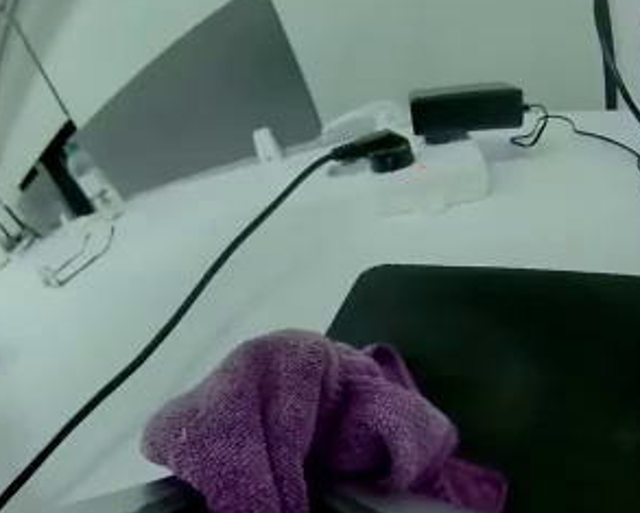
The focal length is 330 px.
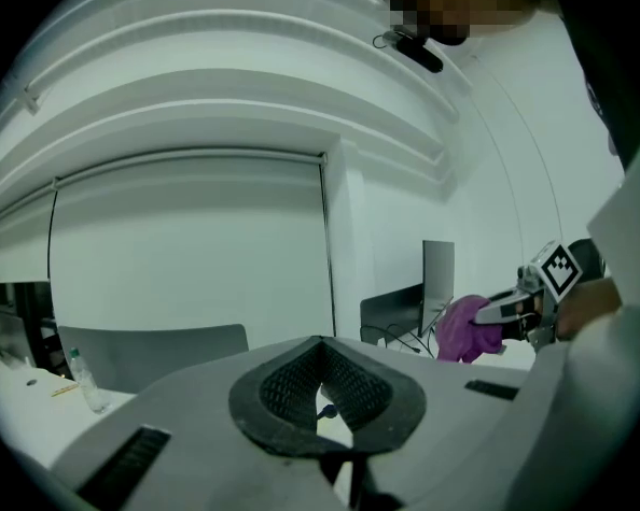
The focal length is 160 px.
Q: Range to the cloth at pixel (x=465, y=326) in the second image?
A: 19.1cm.
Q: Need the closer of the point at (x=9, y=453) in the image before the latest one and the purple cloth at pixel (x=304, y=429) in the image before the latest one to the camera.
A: The purple cloth at pixel (x=304, y=429) in the image before the latest one.
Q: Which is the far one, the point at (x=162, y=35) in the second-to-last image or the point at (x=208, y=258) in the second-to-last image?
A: The point at (x=162, y=35) in the second-to-last image.
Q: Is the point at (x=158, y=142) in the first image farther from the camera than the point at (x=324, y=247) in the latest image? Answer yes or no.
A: No.
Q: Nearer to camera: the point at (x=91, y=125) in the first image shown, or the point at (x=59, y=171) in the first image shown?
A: The point at (x=91, y=125) in the first image shown.
